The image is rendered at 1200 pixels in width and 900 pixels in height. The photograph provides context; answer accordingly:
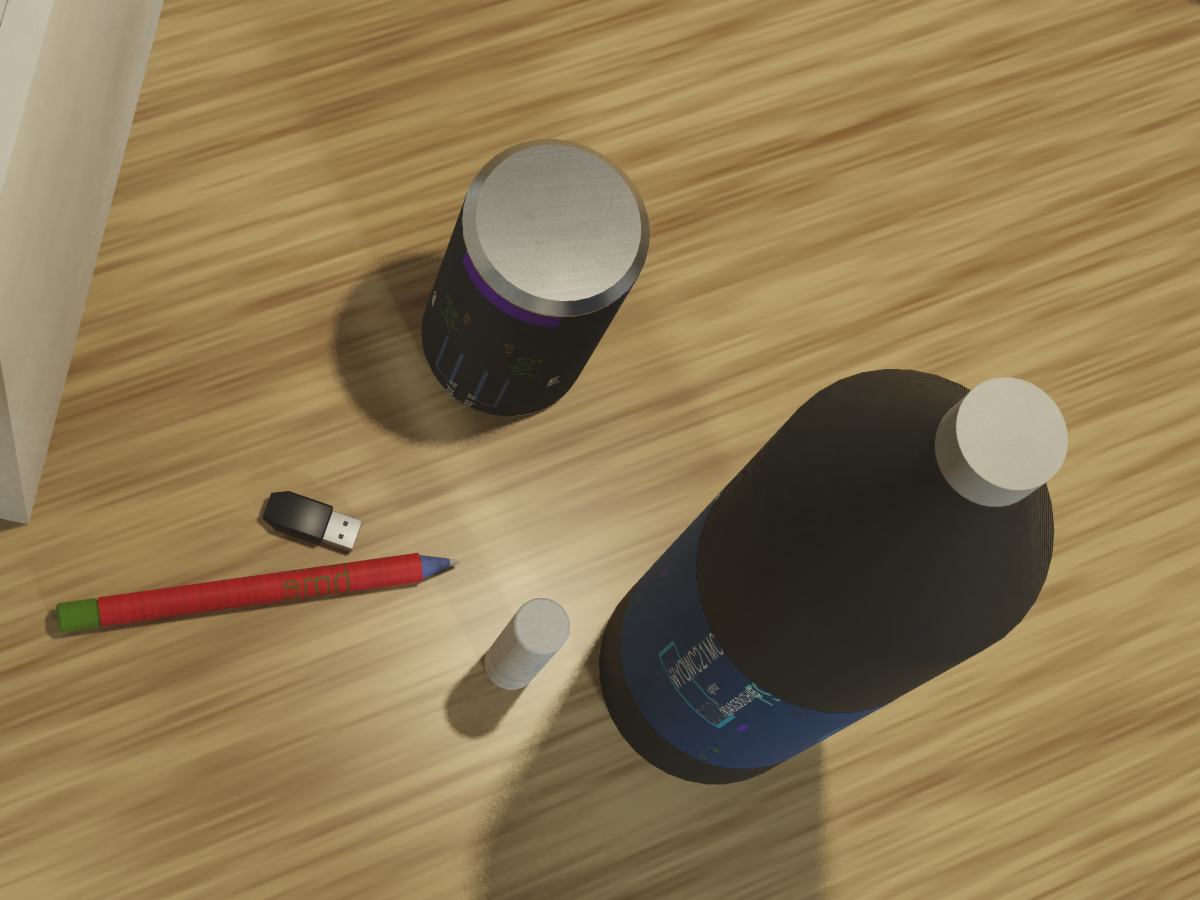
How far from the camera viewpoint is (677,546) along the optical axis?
0.743 m

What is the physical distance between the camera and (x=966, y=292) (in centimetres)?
92.0

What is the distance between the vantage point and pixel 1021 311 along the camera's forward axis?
923mm

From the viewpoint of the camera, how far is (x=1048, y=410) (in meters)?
0.563

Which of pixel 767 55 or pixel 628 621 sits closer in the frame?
pixel 628 621

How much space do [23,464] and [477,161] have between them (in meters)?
0.236

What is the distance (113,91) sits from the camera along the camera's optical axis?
2.552ft

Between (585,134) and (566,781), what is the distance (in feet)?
0.873

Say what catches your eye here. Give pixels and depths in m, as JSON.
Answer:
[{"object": "can", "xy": [533, 275], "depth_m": 0.751}, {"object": "cylinder", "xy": [527, 643], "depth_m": 0.768}]

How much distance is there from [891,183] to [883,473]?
36.2 centimetres

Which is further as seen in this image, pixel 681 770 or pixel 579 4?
pixel 579 4

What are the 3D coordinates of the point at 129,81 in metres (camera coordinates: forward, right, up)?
(0.824, -0.176, 0.138)

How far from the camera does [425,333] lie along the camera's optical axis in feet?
2.791

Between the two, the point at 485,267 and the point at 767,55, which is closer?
the point at 485,267

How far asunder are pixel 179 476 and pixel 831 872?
289 mm

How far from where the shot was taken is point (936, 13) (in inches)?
37.66

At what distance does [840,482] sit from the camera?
0.601 m

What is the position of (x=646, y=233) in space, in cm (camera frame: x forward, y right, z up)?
(76.6, 1.6, 7.5)
